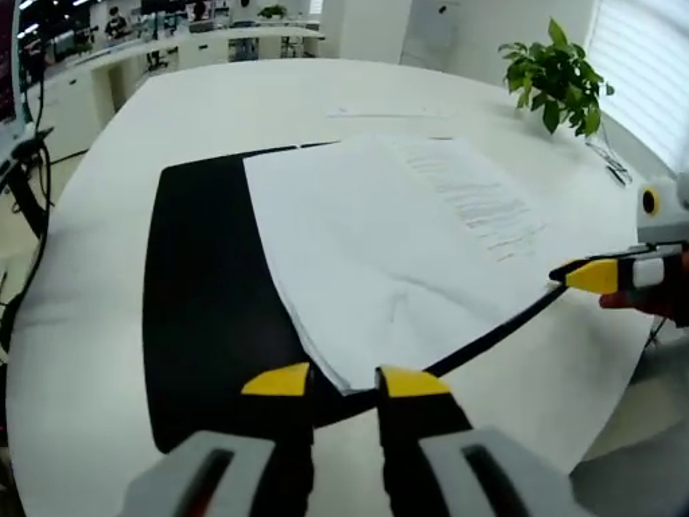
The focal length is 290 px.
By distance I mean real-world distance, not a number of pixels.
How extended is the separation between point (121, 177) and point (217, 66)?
68.0 centimetres

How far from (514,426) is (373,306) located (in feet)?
0.483

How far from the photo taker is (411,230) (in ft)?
0.869

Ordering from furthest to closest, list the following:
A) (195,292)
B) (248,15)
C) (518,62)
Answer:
1. (248,15)
2. (518,62)
3. (195,292)

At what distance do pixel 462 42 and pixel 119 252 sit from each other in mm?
3417

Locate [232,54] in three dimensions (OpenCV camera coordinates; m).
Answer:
(-1.782, -3.151, 3.341)

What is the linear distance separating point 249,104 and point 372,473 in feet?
1.862

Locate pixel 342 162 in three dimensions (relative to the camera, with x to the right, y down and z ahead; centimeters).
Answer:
(-0.3, -11.9, 33.7)

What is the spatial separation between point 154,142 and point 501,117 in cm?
86.2

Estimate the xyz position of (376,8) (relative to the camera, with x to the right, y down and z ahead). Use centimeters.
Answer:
(31.1, -240.3, 194.6)

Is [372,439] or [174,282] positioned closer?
[372,439]

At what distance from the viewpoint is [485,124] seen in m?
0.577

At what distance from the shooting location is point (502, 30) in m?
1.742

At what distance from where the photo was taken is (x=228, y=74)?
0.630 m

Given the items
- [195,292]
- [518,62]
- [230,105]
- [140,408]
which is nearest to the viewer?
[140,408]

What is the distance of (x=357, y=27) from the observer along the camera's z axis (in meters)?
2.065

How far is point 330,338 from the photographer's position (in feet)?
0.616

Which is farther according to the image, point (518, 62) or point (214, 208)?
point (518, 62)

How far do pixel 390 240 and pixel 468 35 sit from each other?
10.586 feet

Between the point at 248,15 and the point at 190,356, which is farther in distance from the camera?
the point at 248,15

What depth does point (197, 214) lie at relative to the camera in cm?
25.4

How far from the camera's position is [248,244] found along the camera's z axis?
0.238m

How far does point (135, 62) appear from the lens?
195.1 cm
